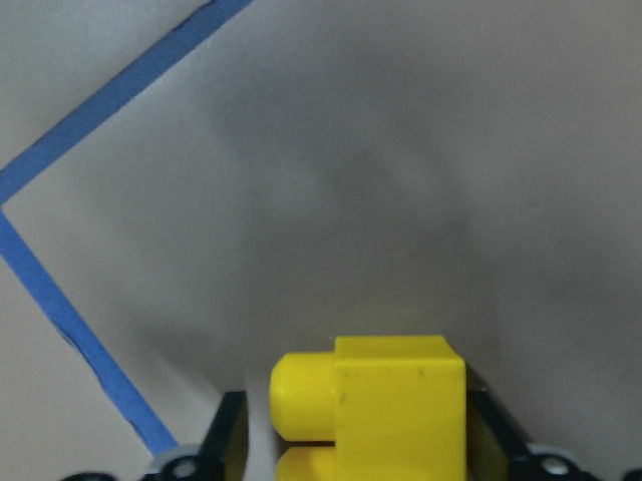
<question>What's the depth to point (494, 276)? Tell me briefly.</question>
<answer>Maybe 150 millimeters.</answer>
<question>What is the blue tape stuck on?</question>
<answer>The blue tape is on a plain grey surface.</answer>
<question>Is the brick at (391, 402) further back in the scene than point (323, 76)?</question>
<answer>no</answer>
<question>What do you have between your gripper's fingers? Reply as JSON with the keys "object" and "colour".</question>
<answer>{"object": "block", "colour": "yellow"}</answer>
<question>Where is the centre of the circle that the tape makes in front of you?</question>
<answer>It's not a circle; the tape makes a corner.</answer>
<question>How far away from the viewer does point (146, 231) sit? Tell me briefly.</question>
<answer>About 153 millimeters from the camera.</answer>
